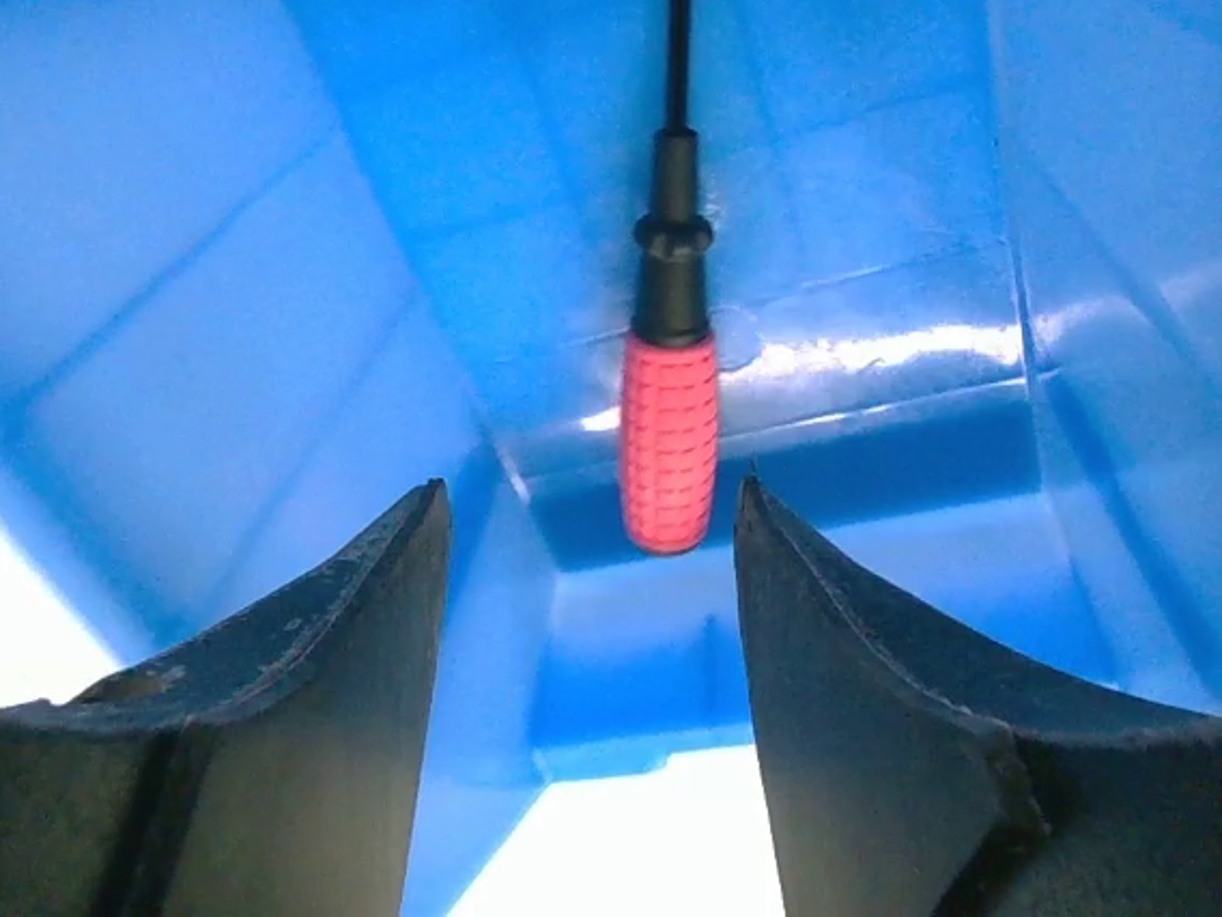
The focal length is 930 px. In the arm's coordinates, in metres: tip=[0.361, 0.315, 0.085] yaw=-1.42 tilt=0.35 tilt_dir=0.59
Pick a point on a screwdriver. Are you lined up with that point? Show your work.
Screwdriver: at (670, 401)
Spot straight below the gripper: (633, 337)
Error right in the image ~ 0.009 m
Error up in the image ~ -0.012 m
Image right, in the arm's axes = (cos(yaw), sin(yaw)) = (cos(-1.42), sin(-1.42)) = (0.150, -0.989)
Image up, in the arm's axes = (-sin(yaw), cos(yaw)) = (0.989, 0.150)
Move = error right * image right + error up * image up = 0.009 * (0.150, -0.989) + (-0.012) * (0.989, 0.150) = (-0.011, -0.011) m
New position = tip + move = (0.361, 0.315) + (-0.011, -0.011) = (0.350, 0.304) m
Distance to move = sqrt((-0.011)**2 + (-0.011)**2) = 0.016 m
Lined up (within 0.02 m)? 0.016 < 0.02, so yes
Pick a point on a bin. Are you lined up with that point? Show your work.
Bin: at (220, 272)
Spot straight below the gripper: (633, 337)
Error right in the image ~ -0.063 m
Error up in the image ~ 0.031 m
Image right, in the arm's axes = (cos(yaw), sin(yaw)) = (cos(-1.42), sin(-1.42)) = (0.150, -0.989)
Image up, in the arm's axes = (-sin(yaw), cos(yaw)) = (0.989, 0.150)
Move = error right * image right + error up * image up = -0.063 * (0.150, -0.989) + 0.031 * (0.989, 0.150) = (0.021, 0.067) m
New position = tip + move = (0.361, 0.315) + (0.021, 0.067) = (0.382, 0.382) m
Distance to move = sqrt(0.021**2 + 0.067**2) = 0.070 m
Lined up (within 0.02 m)? 0.070 >= 0.02, so no
